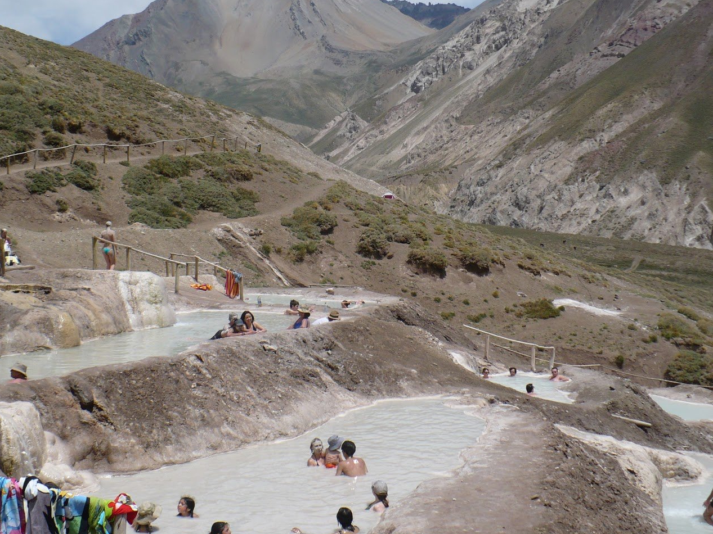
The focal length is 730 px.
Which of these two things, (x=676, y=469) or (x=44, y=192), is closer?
(x=676, y=469)

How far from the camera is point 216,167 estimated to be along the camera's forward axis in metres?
48.4

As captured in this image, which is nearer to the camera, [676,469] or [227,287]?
[676,469]

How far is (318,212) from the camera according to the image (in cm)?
4316

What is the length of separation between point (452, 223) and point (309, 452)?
42.3 m

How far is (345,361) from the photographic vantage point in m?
17.1

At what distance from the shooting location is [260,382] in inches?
571

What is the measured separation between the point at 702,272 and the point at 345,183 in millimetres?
40105

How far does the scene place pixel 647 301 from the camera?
44.9 m

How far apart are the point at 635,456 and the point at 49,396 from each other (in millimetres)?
9919

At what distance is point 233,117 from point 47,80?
738 inches

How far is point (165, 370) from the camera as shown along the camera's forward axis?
13.0 m

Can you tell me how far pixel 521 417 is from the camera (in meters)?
15.0

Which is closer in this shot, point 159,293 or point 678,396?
point 159,293

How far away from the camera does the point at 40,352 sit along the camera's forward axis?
14.9 meters

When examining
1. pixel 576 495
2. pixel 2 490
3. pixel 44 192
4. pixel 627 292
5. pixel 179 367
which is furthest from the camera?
pixel 627 292

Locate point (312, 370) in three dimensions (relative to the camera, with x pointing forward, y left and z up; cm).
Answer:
(1610, 97, -228)

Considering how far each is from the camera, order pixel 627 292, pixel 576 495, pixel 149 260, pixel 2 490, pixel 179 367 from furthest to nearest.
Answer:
pixel 627 292 → pixel 149 260 → pixel 179 367 → pixel 576 495 → pixel 2 490

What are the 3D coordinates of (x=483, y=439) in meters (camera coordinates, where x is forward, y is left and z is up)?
(13.42, -2.30, -3.15)

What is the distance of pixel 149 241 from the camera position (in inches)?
1265

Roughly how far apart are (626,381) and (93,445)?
1689 cm

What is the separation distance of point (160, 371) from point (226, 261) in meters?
22.2

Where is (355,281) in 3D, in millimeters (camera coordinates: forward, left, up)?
(38778, 68, -786)
